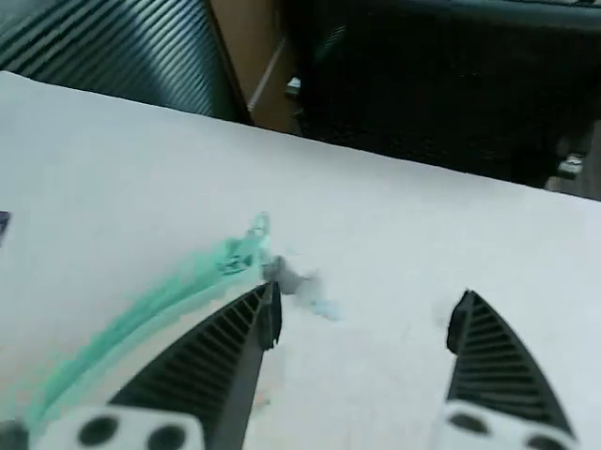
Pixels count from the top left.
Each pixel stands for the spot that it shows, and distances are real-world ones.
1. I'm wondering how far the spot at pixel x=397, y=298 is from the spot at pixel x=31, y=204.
428 millimeters
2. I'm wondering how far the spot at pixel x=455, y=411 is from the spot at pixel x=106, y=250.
452 millimeters
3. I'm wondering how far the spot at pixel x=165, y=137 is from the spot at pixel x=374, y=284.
326 millimeters
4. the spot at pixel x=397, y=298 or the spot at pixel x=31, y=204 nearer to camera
the spot at pixel x=397, y=298
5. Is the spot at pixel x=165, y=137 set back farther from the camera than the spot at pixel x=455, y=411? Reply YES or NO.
YES
